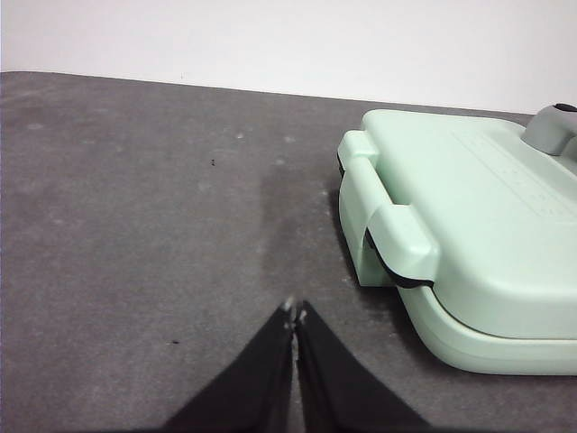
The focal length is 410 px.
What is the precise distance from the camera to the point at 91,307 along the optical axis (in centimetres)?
26.4

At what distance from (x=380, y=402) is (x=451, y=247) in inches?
6.42

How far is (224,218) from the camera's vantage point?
36.3 cm

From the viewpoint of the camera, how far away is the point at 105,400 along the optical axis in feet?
0.70

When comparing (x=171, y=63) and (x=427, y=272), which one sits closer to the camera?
(x=427, y=272)

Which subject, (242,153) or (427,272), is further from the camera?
(242,153)

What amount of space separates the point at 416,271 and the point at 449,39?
1.926 feet

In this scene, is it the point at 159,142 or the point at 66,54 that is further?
the point at 66,54

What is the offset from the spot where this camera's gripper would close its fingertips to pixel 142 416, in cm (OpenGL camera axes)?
(-7.9, -7.2, -8.7)

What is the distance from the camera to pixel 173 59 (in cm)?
64.5

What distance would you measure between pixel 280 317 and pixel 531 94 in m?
0.81

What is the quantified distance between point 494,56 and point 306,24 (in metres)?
0.33

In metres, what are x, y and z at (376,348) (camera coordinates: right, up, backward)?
(0.052, -0.084, -0.262)

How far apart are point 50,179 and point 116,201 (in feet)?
0.25

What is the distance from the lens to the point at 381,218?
0.830ft

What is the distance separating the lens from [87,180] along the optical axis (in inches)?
15.27

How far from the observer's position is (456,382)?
0.25m

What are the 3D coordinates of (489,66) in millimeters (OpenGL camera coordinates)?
(337, 261, -712)

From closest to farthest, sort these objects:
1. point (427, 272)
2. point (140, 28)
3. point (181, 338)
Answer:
1. point (427, 272)
2. point (181, 338)
3. point (140, 28)

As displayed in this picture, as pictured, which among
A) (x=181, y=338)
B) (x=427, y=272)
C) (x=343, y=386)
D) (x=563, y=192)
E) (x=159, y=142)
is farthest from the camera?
(x=159, y=142)

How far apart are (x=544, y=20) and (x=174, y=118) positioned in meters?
0.62

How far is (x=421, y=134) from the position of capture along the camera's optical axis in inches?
13.64

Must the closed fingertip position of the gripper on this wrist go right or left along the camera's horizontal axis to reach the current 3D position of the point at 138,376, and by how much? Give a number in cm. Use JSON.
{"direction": "left", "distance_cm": 8.8}

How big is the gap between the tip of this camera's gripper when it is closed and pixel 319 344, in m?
0.03

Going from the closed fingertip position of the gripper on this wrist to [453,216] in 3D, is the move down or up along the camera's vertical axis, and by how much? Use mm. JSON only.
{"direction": "up", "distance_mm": 30}

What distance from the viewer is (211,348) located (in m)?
0.25

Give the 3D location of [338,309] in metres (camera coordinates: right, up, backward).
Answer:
(0.030, -0.065, -0.287)
